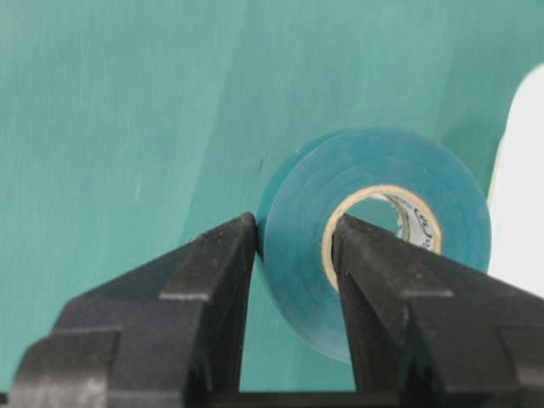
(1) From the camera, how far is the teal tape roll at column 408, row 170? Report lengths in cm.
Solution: 16.7 cm
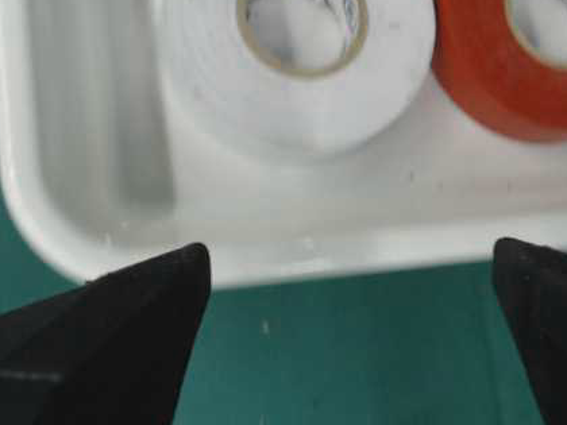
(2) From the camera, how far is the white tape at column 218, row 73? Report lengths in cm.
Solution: 24.0 cm
